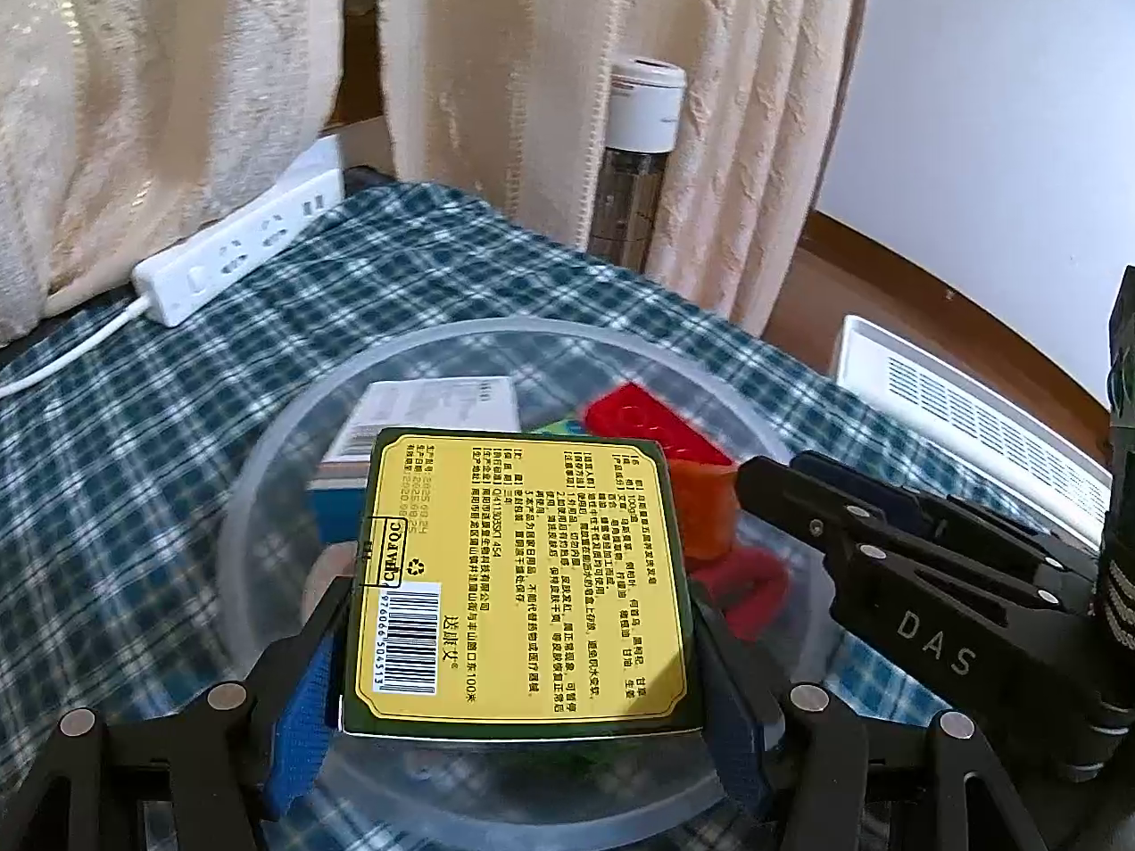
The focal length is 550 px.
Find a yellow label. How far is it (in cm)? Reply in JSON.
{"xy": [521, 588], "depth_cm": 9.9}
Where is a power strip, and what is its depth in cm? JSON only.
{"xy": [189, 274], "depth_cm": 30.8}
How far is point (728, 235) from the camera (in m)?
1.13
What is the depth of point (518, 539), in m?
0.10
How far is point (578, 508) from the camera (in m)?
0.11
